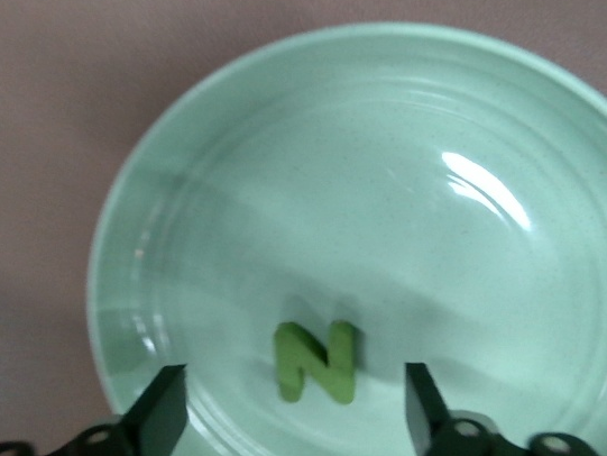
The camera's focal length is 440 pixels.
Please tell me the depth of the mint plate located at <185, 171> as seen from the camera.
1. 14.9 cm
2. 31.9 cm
1. 14.9 cm
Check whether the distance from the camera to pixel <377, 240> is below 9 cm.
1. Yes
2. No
2. No
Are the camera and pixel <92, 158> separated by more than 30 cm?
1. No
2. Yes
1. No
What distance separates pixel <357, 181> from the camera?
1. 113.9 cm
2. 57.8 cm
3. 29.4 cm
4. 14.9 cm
4. 14.9 cm
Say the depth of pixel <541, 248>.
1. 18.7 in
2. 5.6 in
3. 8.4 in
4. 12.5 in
2. 5.6 in
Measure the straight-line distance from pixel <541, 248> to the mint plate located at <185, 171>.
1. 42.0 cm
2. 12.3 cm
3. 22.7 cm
2. 12.3 cm
